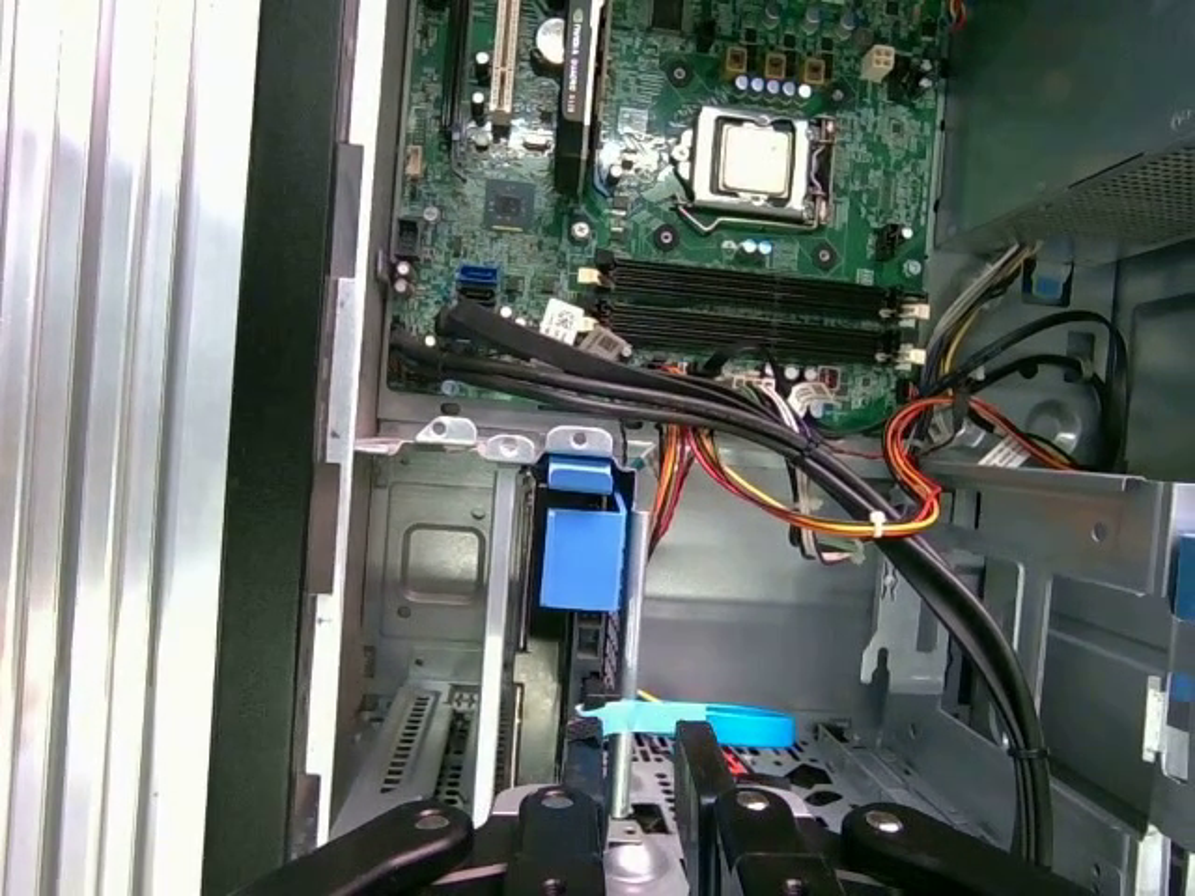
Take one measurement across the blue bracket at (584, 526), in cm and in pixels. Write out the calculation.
Real span ≈ 4.0 cm
Opposite edges: (580, 611), (589, 458)
Span in the image = √((589 - 580)² + (611 - 458)²) = 153 px
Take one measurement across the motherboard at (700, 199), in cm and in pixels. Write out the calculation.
Real span ≈ 24.6 cm
Opposite edges: (401, 177), (928, 216)
Span in the image = √((928 - 401)² + (216 - 177)²) = 528 px
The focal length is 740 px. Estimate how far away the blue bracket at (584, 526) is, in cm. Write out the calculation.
Distance from the camera = focal length × real span / span in the image = 740 × 4.0 / 153 = 19.3 cm
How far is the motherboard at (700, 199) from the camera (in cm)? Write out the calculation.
Distance from the camera = focal length × real span / span in the image = 740 × 24.6 / 528 = 34.5 cm
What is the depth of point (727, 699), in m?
0.361
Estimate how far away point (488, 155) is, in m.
0.327
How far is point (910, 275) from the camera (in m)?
0.348
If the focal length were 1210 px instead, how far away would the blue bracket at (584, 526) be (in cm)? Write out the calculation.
Distance from the camera = focal length × real span / span in the image = 1210 × 4.0 / 153 = 31.6 cm
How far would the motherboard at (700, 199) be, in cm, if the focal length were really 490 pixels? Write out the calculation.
Distance from the camera = focal length × real span / span in the image = 490 × 24.6 / 528 = 22.8 cm
